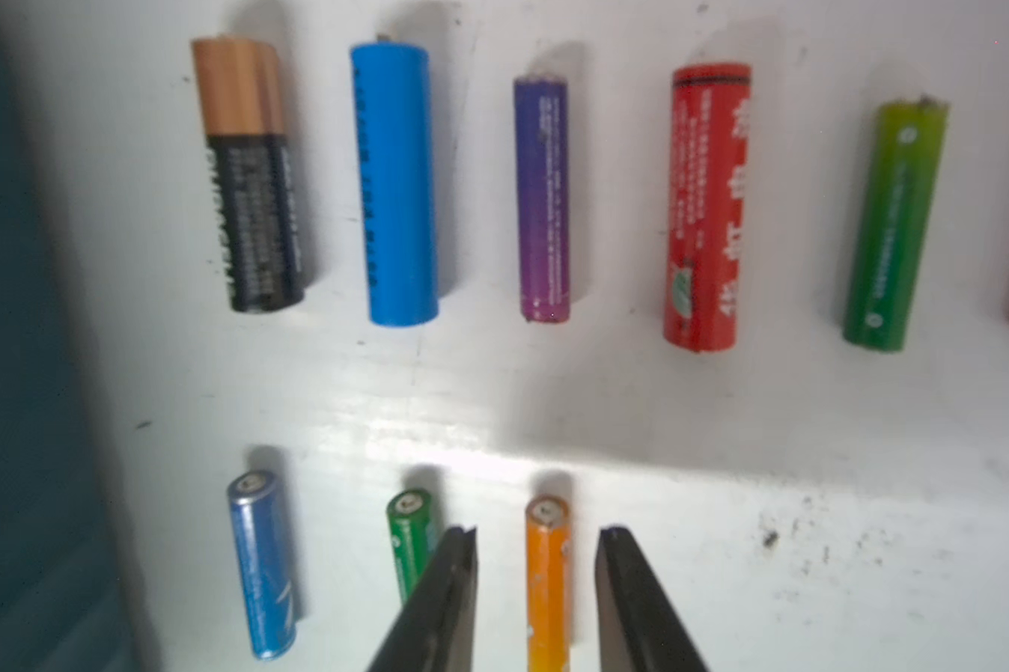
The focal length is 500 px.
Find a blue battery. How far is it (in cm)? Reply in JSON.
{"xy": [391, 67], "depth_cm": 8.7}
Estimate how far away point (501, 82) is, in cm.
9.7
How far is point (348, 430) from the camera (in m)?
0.12
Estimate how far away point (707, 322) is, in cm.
9.1
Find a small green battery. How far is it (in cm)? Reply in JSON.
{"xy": [909, 123], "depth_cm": 8.6}
